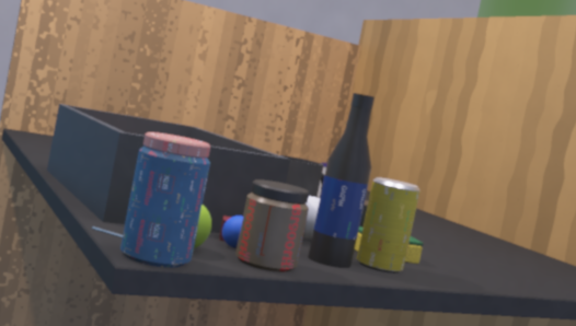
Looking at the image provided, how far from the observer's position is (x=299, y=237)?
87.3 centimetres

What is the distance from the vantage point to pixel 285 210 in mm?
852

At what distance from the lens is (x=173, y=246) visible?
77.6 centimetres

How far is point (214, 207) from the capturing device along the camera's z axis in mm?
1018

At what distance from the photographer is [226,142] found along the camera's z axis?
1.235 metres

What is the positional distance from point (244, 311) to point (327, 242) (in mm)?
1276

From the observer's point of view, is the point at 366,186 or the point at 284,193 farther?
the point at 366,186

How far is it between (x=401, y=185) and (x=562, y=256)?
2.073 ft

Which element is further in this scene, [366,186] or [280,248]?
[366,186]

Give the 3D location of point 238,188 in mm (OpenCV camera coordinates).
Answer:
(-71, 37, 1031)

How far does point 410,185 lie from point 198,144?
0.351 m

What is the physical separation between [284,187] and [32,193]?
1162 mm

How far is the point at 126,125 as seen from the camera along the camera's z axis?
131.4cm

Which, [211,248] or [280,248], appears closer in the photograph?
[280,248]

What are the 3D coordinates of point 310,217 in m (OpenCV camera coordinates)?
(0.033, 0.080, 1.073)

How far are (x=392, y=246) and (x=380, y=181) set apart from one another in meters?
0.090

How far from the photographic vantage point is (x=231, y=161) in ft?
3.342

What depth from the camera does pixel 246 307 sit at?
7.140 ft

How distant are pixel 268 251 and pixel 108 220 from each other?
0.233 m

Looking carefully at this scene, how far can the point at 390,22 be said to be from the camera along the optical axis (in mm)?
2087

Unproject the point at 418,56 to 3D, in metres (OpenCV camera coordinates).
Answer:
(0.353, -0.288, 1.948)
